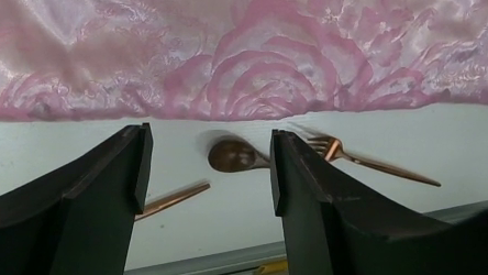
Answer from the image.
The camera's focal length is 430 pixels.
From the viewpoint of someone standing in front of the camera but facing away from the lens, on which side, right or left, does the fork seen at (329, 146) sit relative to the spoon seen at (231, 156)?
Right
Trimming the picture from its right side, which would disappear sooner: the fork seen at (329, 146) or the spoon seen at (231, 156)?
The fork
